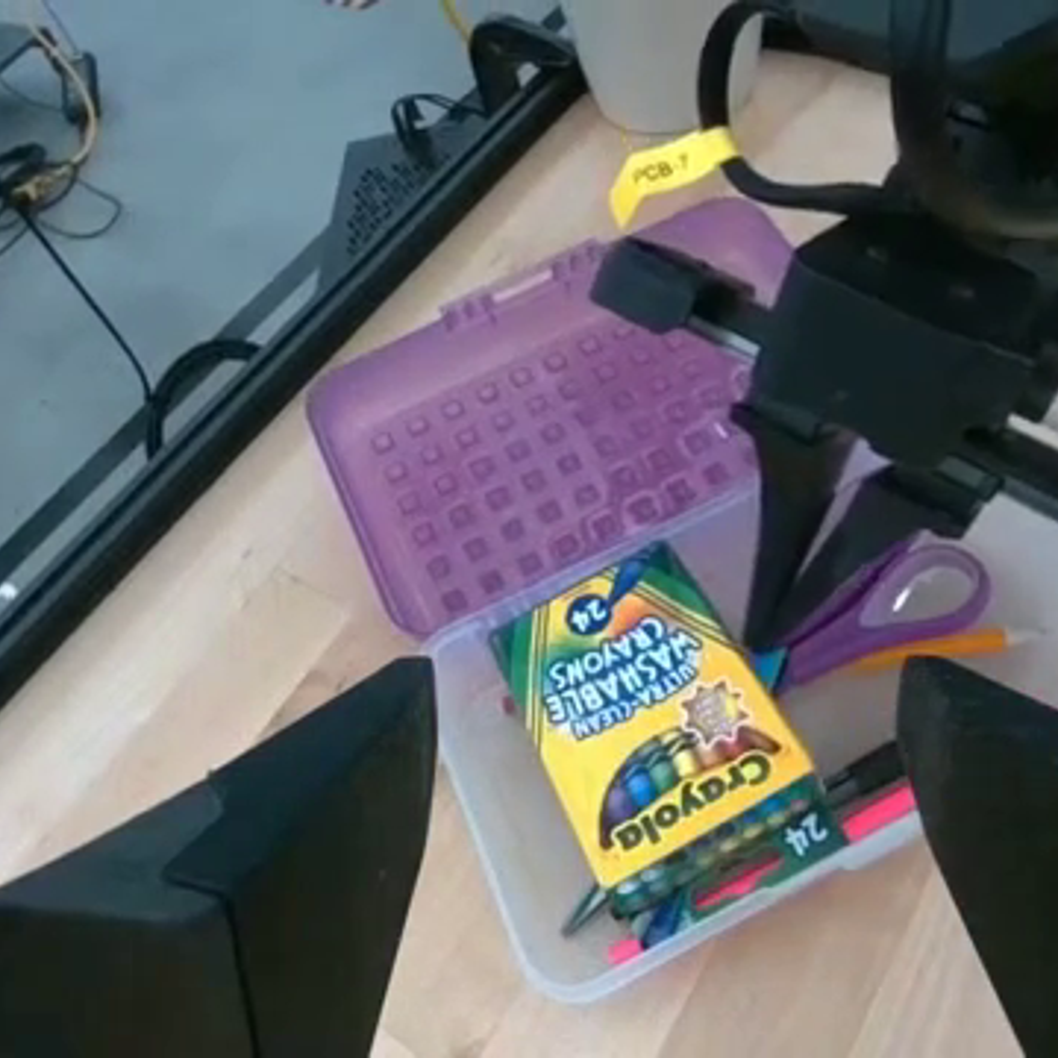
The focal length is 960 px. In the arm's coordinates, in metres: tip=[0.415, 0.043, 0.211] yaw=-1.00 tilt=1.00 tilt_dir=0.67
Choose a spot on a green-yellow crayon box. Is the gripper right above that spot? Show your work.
Green-yellow crayon box: at (650, 721)
Where the gripper would land: (734, 1034)
Offset right in the image ≈ -0.017 m
Offset up in the image ≈ 0.082 m
Image right, in the arm's axes = (cos(yaw), sin(yaw)) = (cos(-1.00), sin(-1.00)) = (0.540, -0.841)
Image up, in the arm's axes = (-sin(yaw), cos(yaw)) = (0.841, 0.540)
Move = offset right × image right + offset up × image up = -0.017 × (0.540, -0.841) + 0.082 × (0.841, 0.540) = (0.060, 0.059) m
Target = tip + move = (0.415, 0.043) + (0.060, 0.059) = (0.475, 0.102) m
Length of the move = √(0.060² + 0.059²) = 0.084 m
Lined up (within 0.02 m)? 0.084 ≥ 0.02, so no
